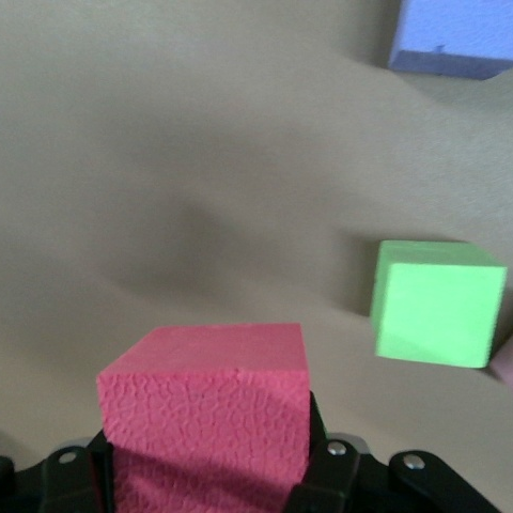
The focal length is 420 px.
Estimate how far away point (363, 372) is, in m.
0.312
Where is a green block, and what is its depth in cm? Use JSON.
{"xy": [436, 289], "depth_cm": 22.9}
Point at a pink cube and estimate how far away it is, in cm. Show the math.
Location: (204, 403)
Opposite edges: (103, 422), (309, 416)
Span in pixels = √((309 - 103)² + (422 - 416)²) = 206 px
True span ≈ 5.9 cm
Distance = focal length × true span / span in pixels = 420 × 5.9 / 206 = 12.0 cm
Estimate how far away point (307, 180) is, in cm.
28.4
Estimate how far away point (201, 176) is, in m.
0.298
